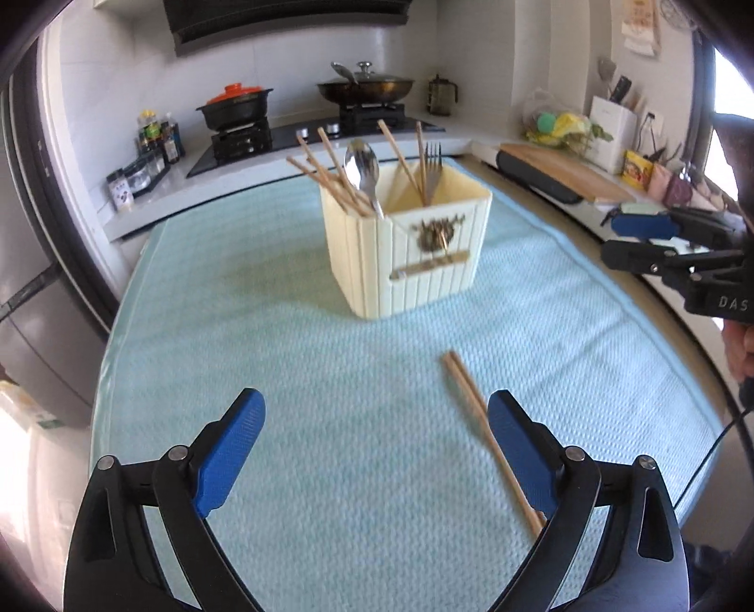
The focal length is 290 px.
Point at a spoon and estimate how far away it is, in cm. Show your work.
Location: (362, 166)
Edge pixels: (348, 180), (378, 177)
Size in pixels = sqrt((378 - 348)**2 + (180 - 177)**2) = 30 px
Physical size ~ 3.3 cm
Depth = focal length * physical size / size in pixels = 290 * 3.3 / 30 = 31.9 cm
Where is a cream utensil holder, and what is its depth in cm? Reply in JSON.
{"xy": [394, 264], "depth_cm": 26.8}
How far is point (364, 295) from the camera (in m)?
0.291
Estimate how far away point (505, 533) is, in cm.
16.0
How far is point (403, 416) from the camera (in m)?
0.242
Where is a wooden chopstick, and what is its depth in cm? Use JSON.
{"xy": [383, 126], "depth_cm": 31.4}
